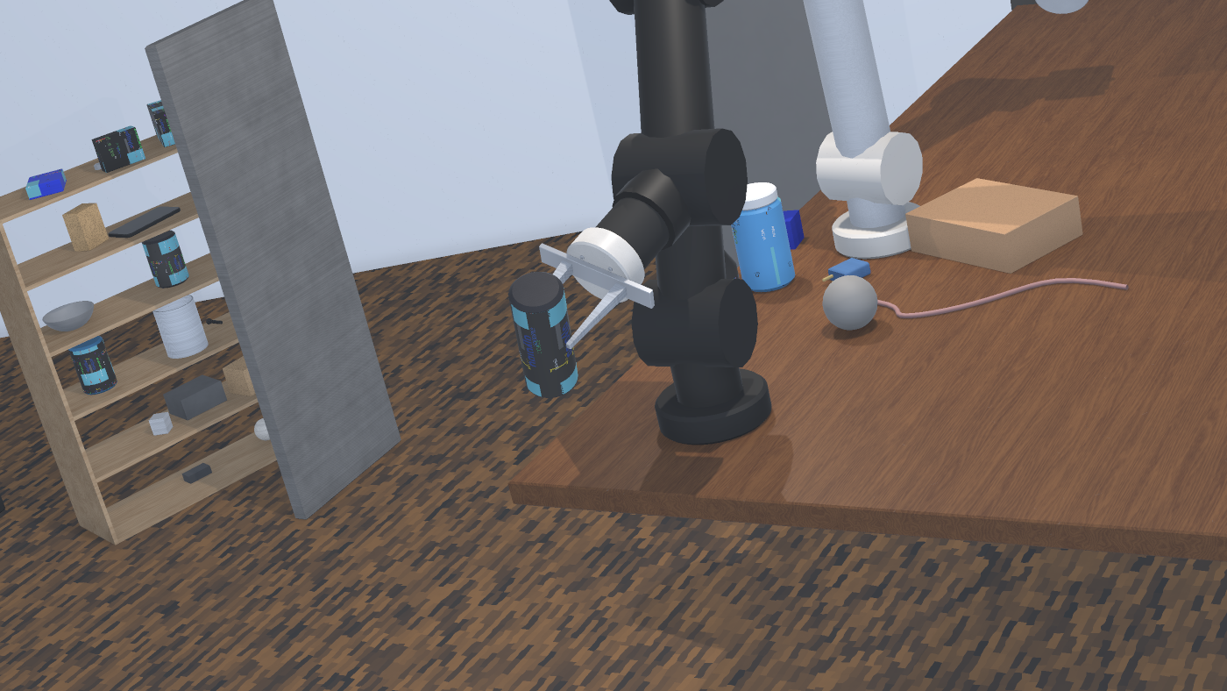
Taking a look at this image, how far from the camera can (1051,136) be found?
2788 mm

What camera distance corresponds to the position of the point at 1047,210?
2.37 metres

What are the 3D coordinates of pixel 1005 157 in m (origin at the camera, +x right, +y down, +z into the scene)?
(0.573, -0.275, 2.748)

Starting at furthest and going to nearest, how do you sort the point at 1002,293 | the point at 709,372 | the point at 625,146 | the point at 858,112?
1. the point at 858,112
2. the point at 1002,293
3. the point at 709,372
4. the point at 625,146

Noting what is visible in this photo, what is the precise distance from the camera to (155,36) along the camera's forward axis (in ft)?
16.73

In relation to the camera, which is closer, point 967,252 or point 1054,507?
point 1054,507

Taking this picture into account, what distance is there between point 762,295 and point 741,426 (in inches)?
15.96

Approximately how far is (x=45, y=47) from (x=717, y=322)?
141.74 inches

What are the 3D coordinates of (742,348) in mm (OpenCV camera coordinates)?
(144, 3, 2092)

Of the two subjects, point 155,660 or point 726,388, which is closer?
point 726,388

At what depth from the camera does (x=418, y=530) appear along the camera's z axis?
12.419 ft

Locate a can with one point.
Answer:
(543, 334)

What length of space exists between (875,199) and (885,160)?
0.06 meters

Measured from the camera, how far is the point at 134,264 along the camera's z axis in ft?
17.64

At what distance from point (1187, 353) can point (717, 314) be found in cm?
51.5

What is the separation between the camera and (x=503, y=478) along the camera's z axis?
12.864 ft

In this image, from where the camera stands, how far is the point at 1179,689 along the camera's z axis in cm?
277.9

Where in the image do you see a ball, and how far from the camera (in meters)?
(849,302), 2.262 meters

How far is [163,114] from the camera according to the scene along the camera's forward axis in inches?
156.83
